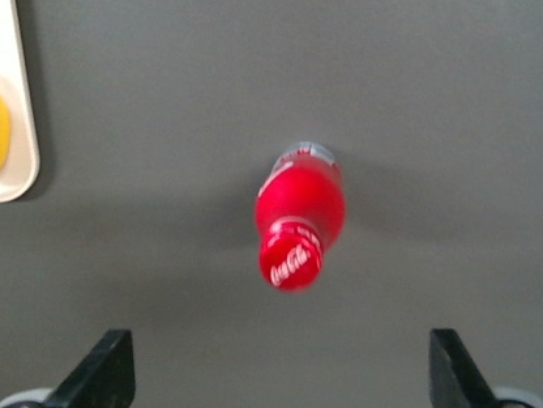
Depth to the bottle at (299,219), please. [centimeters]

22.8 cm

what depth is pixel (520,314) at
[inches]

15.1 in

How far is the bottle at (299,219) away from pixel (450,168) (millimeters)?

184 mm

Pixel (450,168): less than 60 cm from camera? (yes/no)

yes

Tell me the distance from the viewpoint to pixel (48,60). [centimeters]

37.5 cm

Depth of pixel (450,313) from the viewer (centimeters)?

39.0 cm

